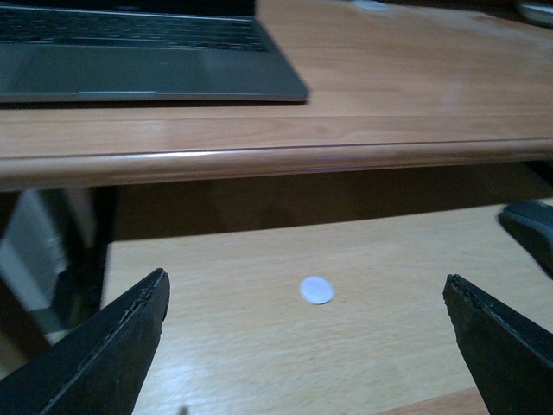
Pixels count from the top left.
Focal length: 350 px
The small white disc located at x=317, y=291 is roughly 2.6cm across.
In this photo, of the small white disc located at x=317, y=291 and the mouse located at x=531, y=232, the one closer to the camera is the small white disc.
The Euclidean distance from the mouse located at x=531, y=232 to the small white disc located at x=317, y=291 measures 22.5cm.
